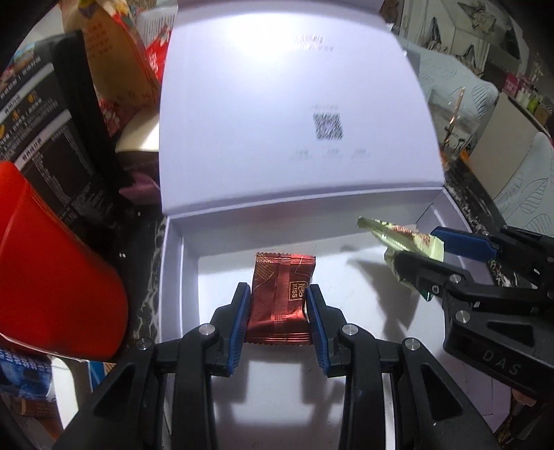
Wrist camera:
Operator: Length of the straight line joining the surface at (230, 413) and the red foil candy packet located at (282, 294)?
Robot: 9.3 centimetres
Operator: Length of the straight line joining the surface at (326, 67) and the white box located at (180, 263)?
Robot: 17.5 centimetres
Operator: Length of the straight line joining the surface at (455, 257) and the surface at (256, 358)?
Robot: 18.0 centimetres
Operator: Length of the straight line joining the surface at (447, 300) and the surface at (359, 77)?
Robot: 16.2 centimetres
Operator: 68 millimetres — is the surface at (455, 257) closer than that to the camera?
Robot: no
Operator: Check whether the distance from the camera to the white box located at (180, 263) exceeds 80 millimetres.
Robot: yes
